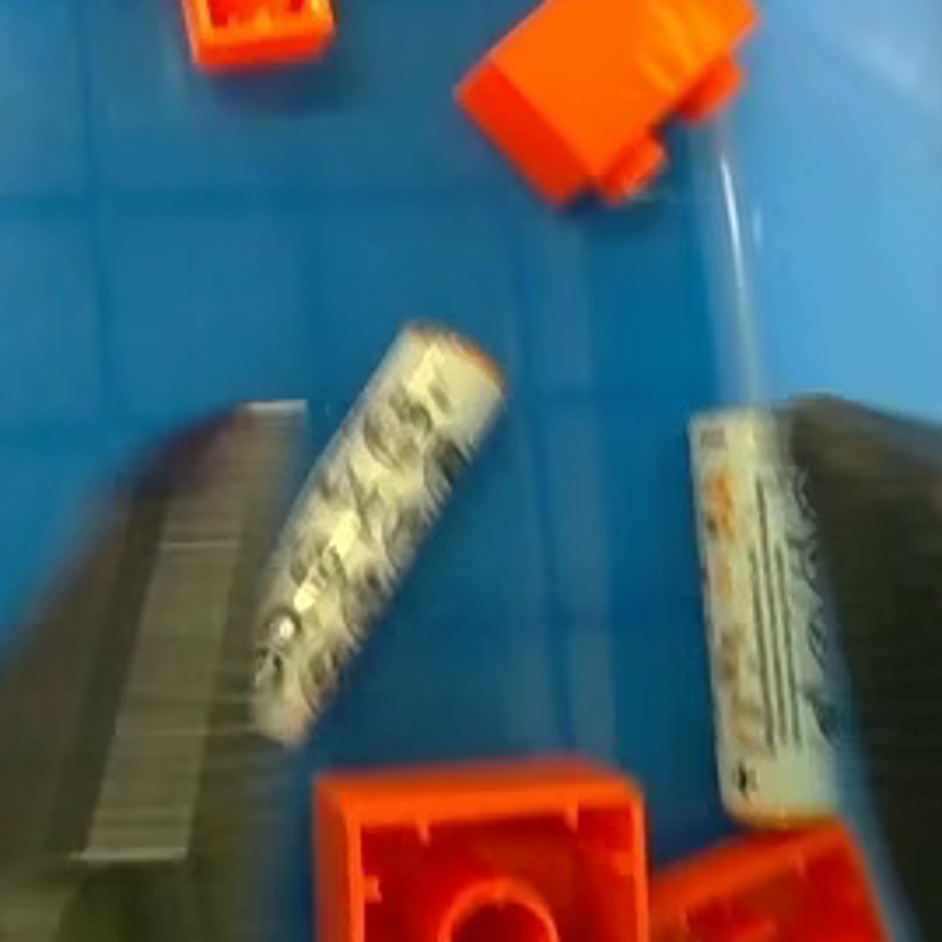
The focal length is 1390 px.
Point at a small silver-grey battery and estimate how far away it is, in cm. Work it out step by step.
Location: (754, 534)
Edge pixels: (747, 410), (784, 822)
Size in the image = sqrt((784 - 747)**2 + (822 - 410)**2) = 414 px
True size ~ 4.9 cm
Distance from the camera = focal length * true size / size in the image = 1390 * 4.9 / 414 = 16.5 cm
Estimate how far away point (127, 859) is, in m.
0.063
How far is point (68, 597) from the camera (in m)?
0.078
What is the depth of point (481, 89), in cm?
17.5
